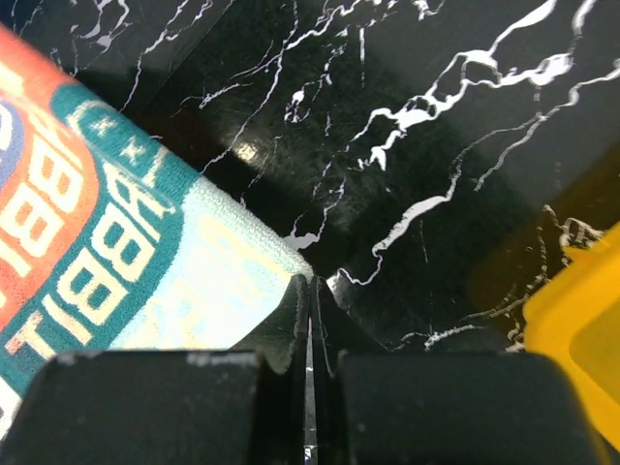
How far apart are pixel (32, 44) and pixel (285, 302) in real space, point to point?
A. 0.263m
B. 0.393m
A

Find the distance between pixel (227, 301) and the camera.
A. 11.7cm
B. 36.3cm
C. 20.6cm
C

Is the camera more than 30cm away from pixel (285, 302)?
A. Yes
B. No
B

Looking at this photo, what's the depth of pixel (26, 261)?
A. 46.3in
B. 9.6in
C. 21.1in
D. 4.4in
B

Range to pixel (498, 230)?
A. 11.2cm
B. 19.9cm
B

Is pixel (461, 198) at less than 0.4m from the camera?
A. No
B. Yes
B

